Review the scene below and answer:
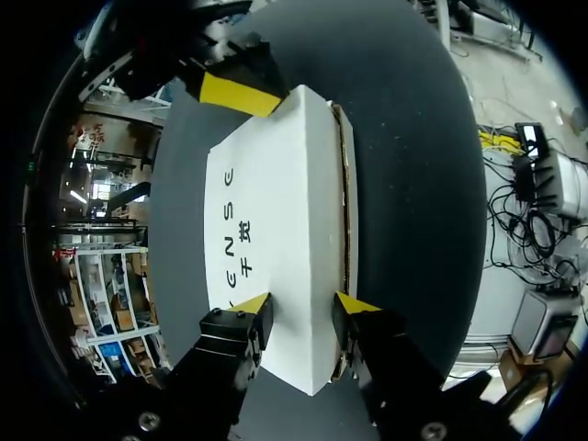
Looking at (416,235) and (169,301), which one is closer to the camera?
(416,235)

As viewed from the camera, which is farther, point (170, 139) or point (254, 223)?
point (170, 139)

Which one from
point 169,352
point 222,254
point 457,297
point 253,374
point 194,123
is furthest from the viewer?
point 169,352

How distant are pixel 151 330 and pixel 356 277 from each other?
10.024 feet

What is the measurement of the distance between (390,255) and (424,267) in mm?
28

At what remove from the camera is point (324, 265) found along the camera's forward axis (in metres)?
0.107

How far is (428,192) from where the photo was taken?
0.118 m

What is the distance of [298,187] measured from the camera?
10.2cm

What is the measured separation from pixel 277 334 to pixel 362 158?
0.479 ft

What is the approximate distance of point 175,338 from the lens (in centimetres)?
39.2

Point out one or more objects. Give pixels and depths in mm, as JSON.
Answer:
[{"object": "white box", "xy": [276, 202], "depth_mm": 112}]

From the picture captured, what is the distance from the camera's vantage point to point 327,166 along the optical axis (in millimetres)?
110

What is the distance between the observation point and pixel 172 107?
44.0 centimetres

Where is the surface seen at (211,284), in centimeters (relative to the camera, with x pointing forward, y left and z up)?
(17.5, 9.2, -5.8)

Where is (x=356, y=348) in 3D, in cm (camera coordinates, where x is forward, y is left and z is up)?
(6.7, -2.2, -5.0)

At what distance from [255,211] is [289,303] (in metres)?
0.062

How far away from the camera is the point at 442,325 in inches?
4.19

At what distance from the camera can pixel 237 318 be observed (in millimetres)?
80
